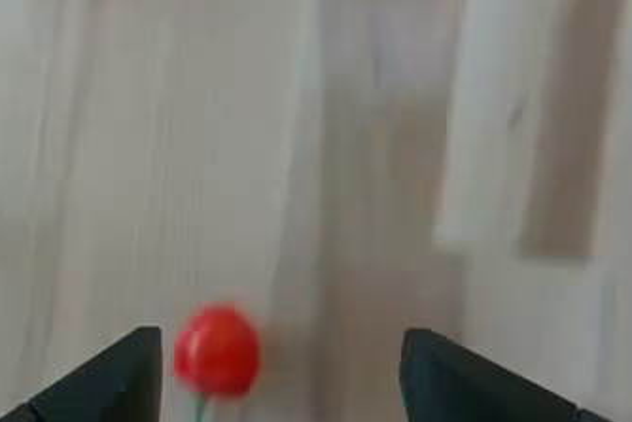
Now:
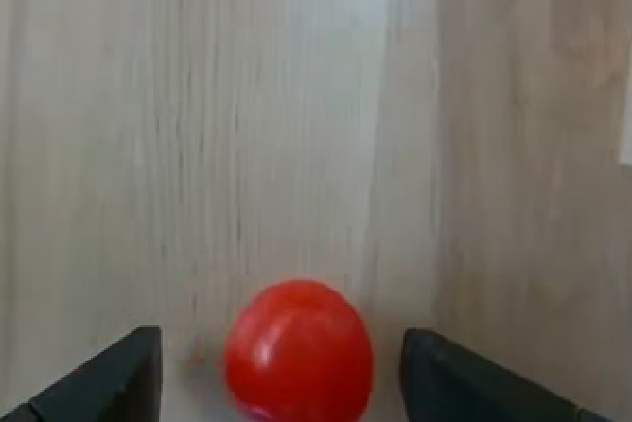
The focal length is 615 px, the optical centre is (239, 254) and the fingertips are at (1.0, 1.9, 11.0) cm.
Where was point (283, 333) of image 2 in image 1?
[206, 335]
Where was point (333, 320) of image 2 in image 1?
[241, 325]
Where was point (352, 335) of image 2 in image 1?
[252, 335]
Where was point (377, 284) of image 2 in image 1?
[278, 308]
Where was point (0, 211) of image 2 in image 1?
[52, 251]
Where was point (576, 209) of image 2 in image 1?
[407, 268]
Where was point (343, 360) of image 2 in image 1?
[244, 348]
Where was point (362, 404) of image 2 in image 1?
[257, 377]
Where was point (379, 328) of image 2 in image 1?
[278, 335]
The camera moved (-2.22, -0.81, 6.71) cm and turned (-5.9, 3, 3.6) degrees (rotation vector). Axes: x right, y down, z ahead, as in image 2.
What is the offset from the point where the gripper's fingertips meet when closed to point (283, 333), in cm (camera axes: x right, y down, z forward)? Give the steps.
In image 1: (206, 335)
Lens distortion: small
Corrected for the turn = (206, 335) rotated by (5.9, -3, -3.6) degrees = (177, 274)
Disparity in x = 177 - 283 = -106 px
Pixels from centre = 177 - 239 = -62 px
Depth = (focal length × move right - pixels from centre × move ahead) / disparity = (615 × (-2.22) - (-62) × 6.71) / (-106) = (-1365.3 - (-416.02)) / (-106) = -949.28 / (-106) = 9.0 cm
Right of the camera = (x - centre x) × depth / focal length = (283 - 239) × 9.0 / 615 = 0.6 cm
Down from the camera = (y - centre y) × depth / focal length = (333 - 254) × 9.0 / 615 = 1.2 cm
From the fingertips = (right, down, depth) - fingertips = (0.6, 1.2, 9.0) - (1.0, 1.9, 11.0) = (-0.4, -0.7, -2.0) cm
Between the fingers? maybe
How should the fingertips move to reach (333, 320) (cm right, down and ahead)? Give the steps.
In image 1: (241, 325)
Lens distortion: small
Corrected for the turn = (241, 325) rotated by (5.9, -3, -3.6) degrees = (211, 262)
Disparity in x = 211 - 333 = -122 px
Pixels from centre = 211 - 239 = -28 px
Depth = (focal length × move right - pixels from centre × move ahead) / disparity = (615 × (-2.22) - (-28) × 6.71) / (-122) = (-1365.3 - (-187.88)) / (-122) = -1177.42 / (-122) = 9.7 cm
Right of the camera = (x - centre x) × depth / focal length = (333 - 239) × 9.7 / 615 = 1.5 cm
Down from the camera = (y - centre y) × depth / focal length = (320 - 254) × 9.7 / 615 = 1.0 cm
From the fingertips = (right, down, depth) - fingertips = (1.5, 1.0, 9.7) - (1.0, 1.9, 11.0) = (0.5, -0.9, -1.3) cm
Between the fingers? maybe
